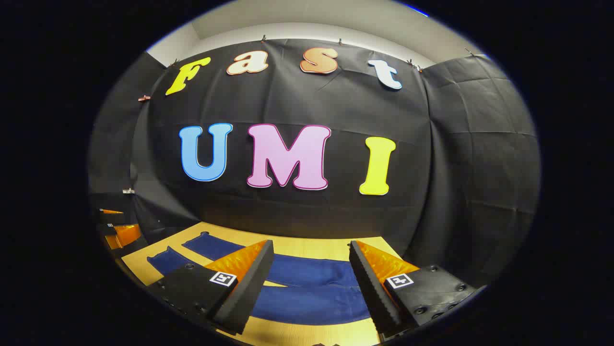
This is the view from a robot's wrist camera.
distance from camera to the jeans at pixel 312,283?

Looks like 14.5 in.

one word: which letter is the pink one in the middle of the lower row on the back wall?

M

How much farther from the viewer is the point at 419,229 than the point at 292,108?

It's 3.8 in deeper.

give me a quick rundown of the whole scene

A fisheye view shows two gripper jaws with orange inner parts and black-and-white markers over a light wood surface. Dark blue fabric is laid out on that surface. Behind it, colorful cutout letters are set against a black backdrop.

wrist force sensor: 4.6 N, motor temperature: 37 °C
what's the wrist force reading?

The wrist force sensor reads 4.6 N.

I'd like to know the distance between the jeans at pixel 312,283 and the point at pixel 201,240.

I get 20.9 in.

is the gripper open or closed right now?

The gripper is open, with a clear gap between its two jaws.

Are the camera and the point at pixel 201,240 separated by more than 40 in?

no

